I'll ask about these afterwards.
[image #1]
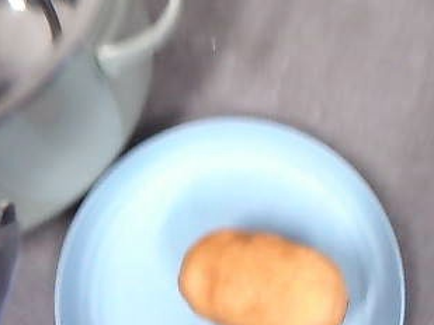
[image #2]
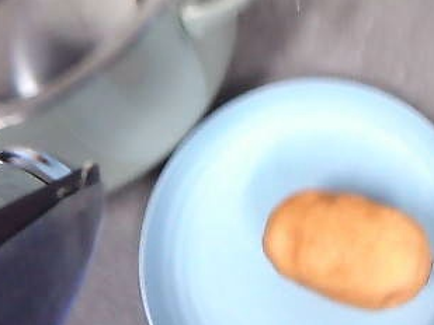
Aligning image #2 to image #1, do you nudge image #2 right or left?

Left

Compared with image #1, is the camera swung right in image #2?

No

